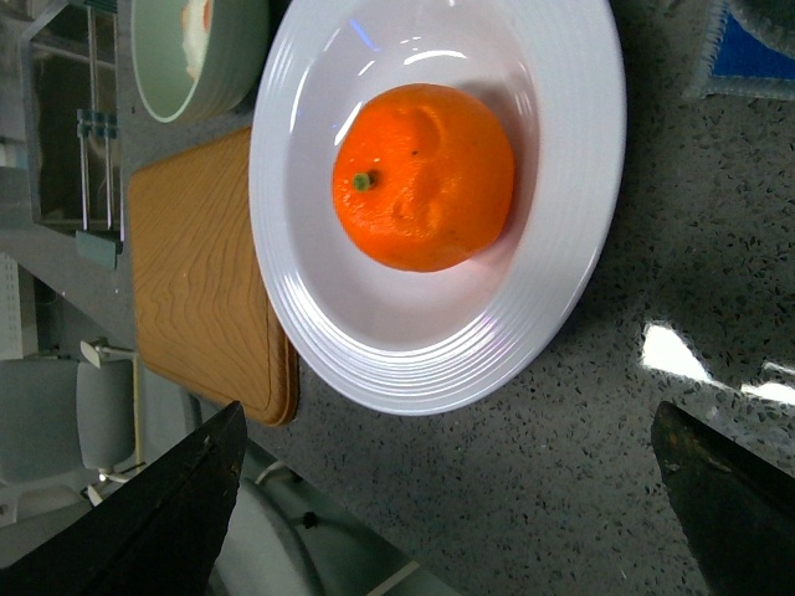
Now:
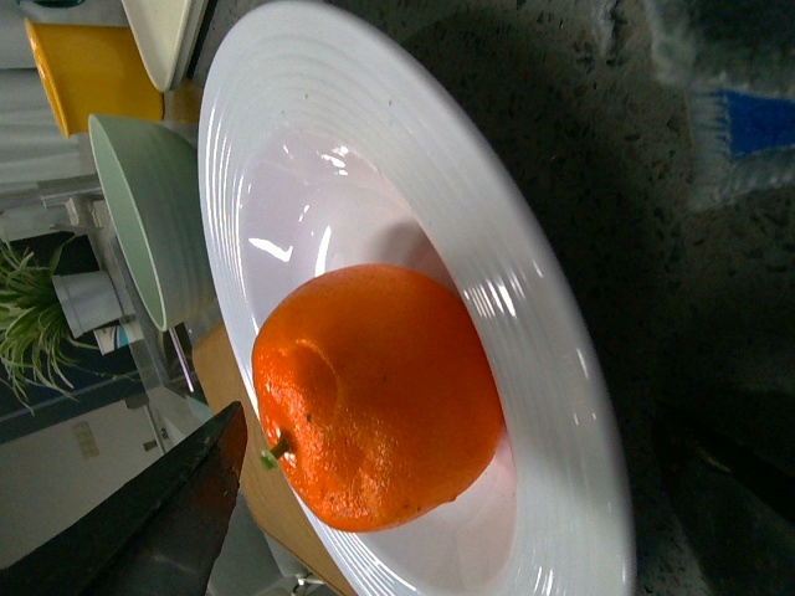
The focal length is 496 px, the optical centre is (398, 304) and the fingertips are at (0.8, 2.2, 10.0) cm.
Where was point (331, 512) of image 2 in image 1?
[386, 230]
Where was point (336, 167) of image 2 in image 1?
[450, 20]
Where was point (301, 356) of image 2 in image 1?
[419, 115]
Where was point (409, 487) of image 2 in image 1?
[460, 219]
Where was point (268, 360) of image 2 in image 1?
[383, 115]
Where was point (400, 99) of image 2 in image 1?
out of view
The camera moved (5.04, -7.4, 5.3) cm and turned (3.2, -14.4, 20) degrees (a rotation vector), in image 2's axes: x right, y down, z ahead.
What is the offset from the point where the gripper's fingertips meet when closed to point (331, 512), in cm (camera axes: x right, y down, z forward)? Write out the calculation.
In image 1: (386, 230)
Lens distortion: small
Corrected for the turn = (386, 230) rotated by (-3.2, 14.4, -20) degrees = (489, 243)
Parallax in y = 243 − 512 = -269 px
Pixels from centre = 243 − 304 = -61 px
Depth = (focal length × move down − pixels from centre × move ahead) / parallax = (496 × (-7.4) − (-61) × 5.3) / (-269) = (-3670.4 − (-323.3)) / (-269) = -3347.1 / (-269) = 12.4 cm
Right of the camera = (x − centre x) × depth / focal length = (331 − 398) × 12.4 / 496 = -1.7 cm
Down from the camera = (y − centre y) × depth / focal length = (512 − 304) × 12.4 / 496 = 5.2 cm
From the fingertips = (right, down, depth) − fingertips = (-1.7, 5.2, 12.4) − (0.8, 2.2, 10.0) = (-2.5, 3.0, 2.4) cm
Between the fingers? no
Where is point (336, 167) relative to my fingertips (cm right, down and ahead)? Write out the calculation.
In image 1: (450, 20)
Lens distortion: small
Corrected for the turn = (450, 20) rotated by (-3.2, 14.4, -20) degrees = (477, 25)
Parallax in y = 25 − 167 = -142 px
Pixels from centre = 25 − 304 = -279 px
Depth = (focal length × move down − pixels from centre × move ahead) / parallax = (496 × (-7.4) − (-279) × 5.3) / (-142) = (-3670.4 − (-1478.7)) / (-142) = -2191.7 / (-142) = 15.4 cm
Right of the camera = (x − centre x) × depth / focal length = (336 − 398) × 15.4 / 496 = -1.9 cm
Down from the camera = (y − centre y) × depth / focal length = (167 − 304) × 15.4 / 496 = -4.3 cm
From the fingertips = (right, down, depth) − fingertips = (-1.9, -4.3, 15.4) − (0.8, 2.2, 10.0) = (-2.7, -6.5, 5.4) cm
Between the fingers? no
